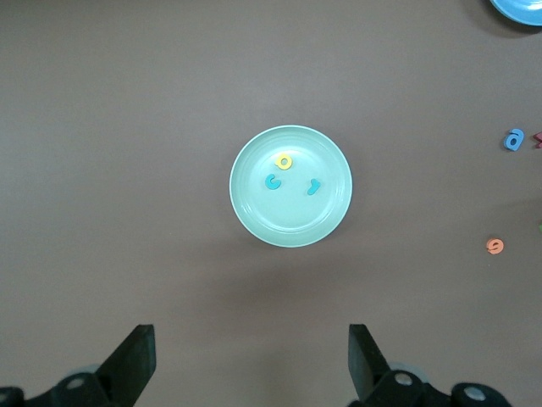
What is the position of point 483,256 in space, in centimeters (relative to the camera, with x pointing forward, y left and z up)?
(56.8, -36.5, -8.6)

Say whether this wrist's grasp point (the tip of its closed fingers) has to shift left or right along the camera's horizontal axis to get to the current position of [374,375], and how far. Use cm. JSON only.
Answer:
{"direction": "right", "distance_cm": 4.6}

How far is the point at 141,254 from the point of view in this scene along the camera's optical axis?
0.575m

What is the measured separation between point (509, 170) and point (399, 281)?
26.3 cm

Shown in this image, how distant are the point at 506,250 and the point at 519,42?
340 mm

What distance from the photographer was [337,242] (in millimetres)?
567

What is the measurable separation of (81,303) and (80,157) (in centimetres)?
26.2

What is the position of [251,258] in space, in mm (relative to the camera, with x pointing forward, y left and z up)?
(573, 39, -89)

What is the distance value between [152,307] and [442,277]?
1.699ft

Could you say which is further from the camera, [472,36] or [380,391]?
[472,36]

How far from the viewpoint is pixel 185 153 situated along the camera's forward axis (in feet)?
1.799

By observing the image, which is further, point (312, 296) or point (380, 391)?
point (312, 296)

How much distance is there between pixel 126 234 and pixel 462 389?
0.566m

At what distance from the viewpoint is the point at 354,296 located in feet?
1.904

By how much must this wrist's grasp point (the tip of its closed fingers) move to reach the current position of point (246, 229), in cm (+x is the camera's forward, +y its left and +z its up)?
(40.2, 3.6, 2.4)

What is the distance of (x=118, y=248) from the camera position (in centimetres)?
57.4

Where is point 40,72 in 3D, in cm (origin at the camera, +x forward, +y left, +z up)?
(53.3, 38.2, 22.0)

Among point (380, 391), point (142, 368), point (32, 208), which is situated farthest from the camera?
point (32, 208)

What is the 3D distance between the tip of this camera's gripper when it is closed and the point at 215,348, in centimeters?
48.6

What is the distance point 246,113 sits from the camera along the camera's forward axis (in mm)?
538

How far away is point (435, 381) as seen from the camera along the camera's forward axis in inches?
23.70

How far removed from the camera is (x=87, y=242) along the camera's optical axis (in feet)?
1.880

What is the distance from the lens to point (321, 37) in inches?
20.44

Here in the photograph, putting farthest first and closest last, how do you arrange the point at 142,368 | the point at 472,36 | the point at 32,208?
1. the point at 32,208
2. the point at 472,36
3. the point at 142,368

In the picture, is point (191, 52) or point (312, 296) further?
point (312, 296)

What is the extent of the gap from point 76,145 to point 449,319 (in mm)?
716

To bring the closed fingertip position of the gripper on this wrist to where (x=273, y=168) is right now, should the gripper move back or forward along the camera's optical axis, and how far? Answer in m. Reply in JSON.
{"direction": "forward", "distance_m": 0.378}
